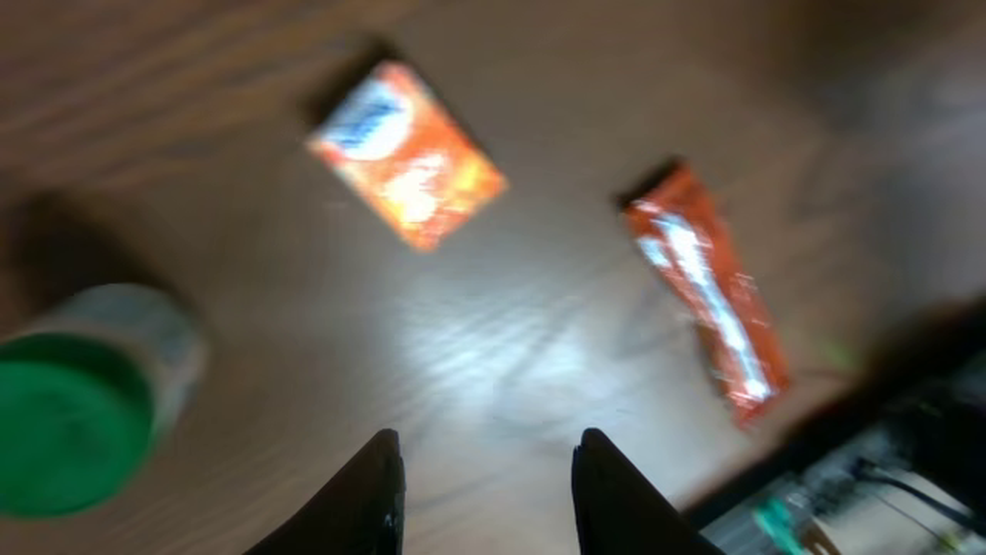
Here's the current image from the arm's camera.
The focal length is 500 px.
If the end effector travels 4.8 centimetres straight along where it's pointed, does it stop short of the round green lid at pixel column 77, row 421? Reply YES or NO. YES
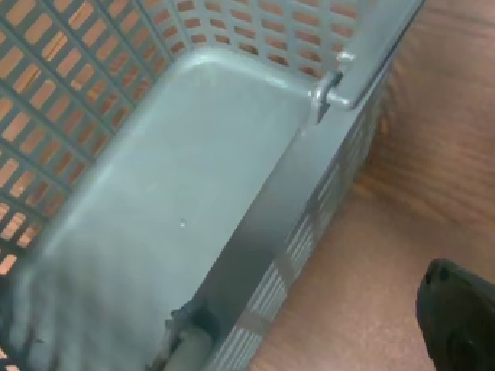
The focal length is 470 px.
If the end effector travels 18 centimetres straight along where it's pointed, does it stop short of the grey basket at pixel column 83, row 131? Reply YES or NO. YES
